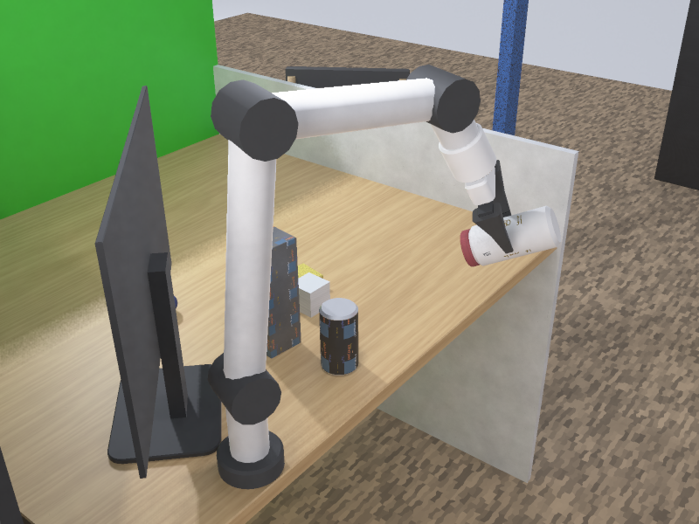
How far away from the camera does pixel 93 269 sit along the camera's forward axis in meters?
1.675

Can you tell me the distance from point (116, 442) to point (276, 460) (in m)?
0.260

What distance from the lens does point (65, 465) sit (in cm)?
117.2

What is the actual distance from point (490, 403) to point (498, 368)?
121 mm

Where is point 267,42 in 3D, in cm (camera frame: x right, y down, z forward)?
(-65.2, -175.4, 627.9)

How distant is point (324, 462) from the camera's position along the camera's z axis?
87.79 inches

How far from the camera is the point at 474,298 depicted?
1.566 meters

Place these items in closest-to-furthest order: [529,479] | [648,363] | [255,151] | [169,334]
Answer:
[255,151] → [169,334] → [529,479] → [648,363]

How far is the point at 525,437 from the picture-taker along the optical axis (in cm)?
209.1

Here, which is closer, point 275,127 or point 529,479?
point 275,127

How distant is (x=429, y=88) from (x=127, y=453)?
2.273 ft

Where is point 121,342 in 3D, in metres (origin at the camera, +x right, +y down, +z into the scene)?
(-0.255, 0.091, 0.881)

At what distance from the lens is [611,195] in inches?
147.86

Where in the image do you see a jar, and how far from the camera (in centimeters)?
(520, 234), 121.8 centimeters

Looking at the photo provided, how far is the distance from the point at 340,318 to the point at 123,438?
0.387 m

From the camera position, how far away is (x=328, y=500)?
2106 millimetres

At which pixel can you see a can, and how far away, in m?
(339, 336), 1.309 m

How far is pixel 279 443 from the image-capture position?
116.1 centimetres

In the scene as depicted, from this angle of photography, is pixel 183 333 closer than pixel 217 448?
No
